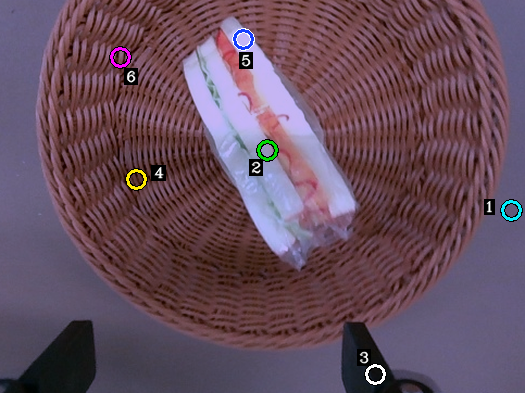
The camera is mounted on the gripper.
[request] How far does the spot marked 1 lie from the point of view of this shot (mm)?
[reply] 329 millimetres.
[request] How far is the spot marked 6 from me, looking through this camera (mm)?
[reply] 283 millimetres.
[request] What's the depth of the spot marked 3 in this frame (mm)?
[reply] 114 millimetres.
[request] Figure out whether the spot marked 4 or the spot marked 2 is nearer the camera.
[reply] The spot marked 2.
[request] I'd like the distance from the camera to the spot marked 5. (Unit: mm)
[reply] 247 millimetres.
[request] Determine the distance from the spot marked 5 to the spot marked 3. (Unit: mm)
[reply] 198 millimetres.
